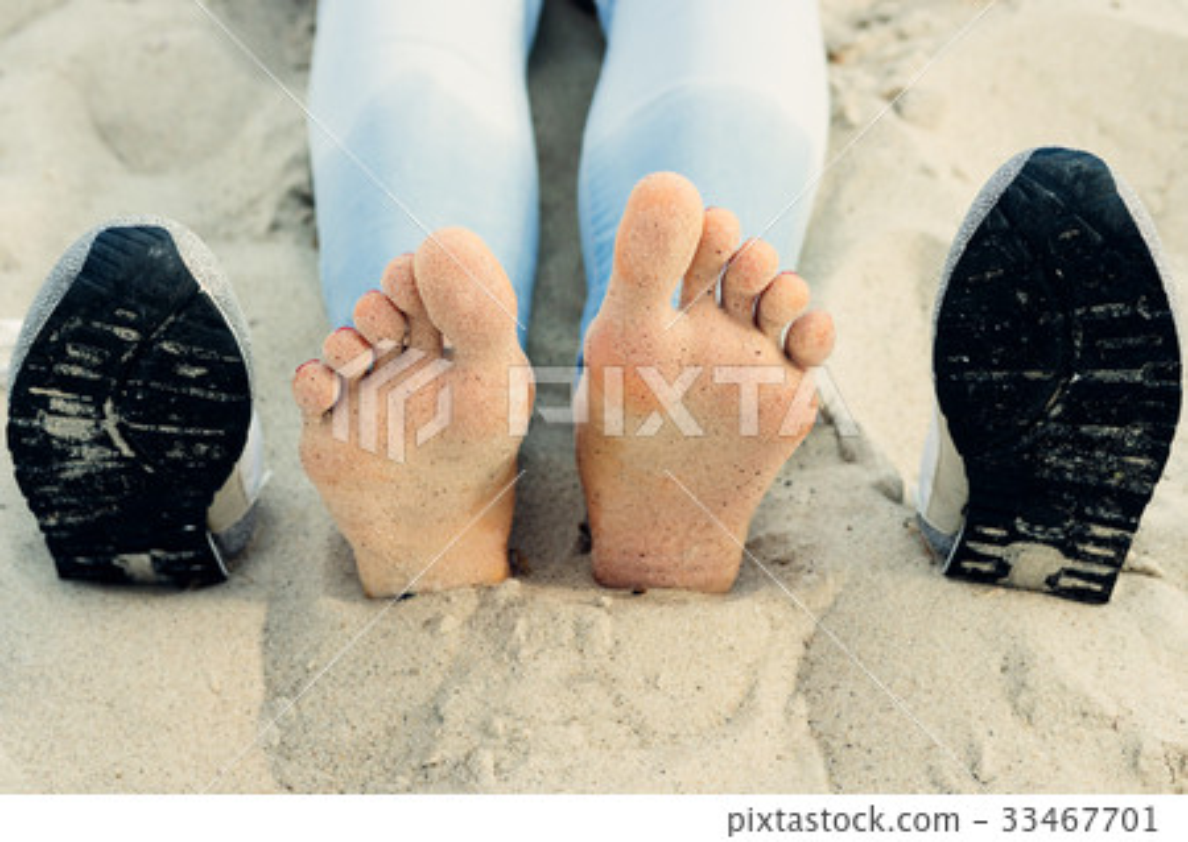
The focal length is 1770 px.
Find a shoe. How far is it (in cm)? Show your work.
Position in the image: (1052, 381)
Edge pixels: (1030, 587), (1073, 154)
Apparent size = √((1073 − 1030)² + (587 − 154)²) = 435 px
True size ≈ 18.0 cm
Depth = focal length × true size ÷ apparent size = 1770 × 18.0 ÷ 435 = 73.2 cm
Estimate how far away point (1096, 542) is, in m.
0.769
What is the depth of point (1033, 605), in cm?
78.7
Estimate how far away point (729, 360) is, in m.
0.736
